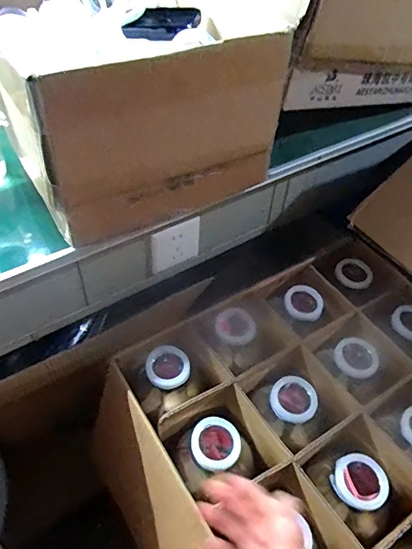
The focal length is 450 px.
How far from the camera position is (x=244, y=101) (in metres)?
0.480

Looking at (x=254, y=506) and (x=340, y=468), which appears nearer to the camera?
(x=254, y=506)

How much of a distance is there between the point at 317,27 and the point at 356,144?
0.236 m

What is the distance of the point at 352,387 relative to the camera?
25.34 inches

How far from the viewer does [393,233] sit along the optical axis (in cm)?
68.3

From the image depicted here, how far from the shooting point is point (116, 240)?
1.780 feet

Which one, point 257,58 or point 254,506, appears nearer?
point 254,506

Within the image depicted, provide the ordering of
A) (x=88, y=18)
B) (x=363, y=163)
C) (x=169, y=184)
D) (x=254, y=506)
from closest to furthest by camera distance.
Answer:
(x=254, y=506)
(x=169, y=184)
(x=88, y=18)
(x=363, y=163)

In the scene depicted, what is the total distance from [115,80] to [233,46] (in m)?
0.126

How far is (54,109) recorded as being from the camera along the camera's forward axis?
0.379 meters

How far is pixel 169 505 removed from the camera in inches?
21.58

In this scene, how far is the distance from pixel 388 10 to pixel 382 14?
0.041 feet

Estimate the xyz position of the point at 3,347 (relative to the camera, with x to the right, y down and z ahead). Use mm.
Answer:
(-273, 97, 593)

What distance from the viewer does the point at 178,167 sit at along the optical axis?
50.2 centimetres

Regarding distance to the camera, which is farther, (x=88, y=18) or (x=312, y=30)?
(x=88, y=18)

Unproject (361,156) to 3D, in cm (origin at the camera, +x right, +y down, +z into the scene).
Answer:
(27.1, -20.7, 77.9)

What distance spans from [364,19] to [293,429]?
1.784 ft

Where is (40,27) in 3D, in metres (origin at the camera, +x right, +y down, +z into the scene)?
(-0.240, -0.358, 0.614)

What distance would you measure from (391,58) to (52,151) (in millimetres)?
550

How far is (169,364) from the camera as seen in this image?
574mm

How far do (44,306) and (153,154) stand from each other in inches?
10.33

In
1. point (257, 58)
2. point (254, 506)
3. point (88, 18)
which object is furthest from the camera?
point (88, 18)

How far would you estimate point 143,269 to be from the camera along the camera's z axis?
0.654 m
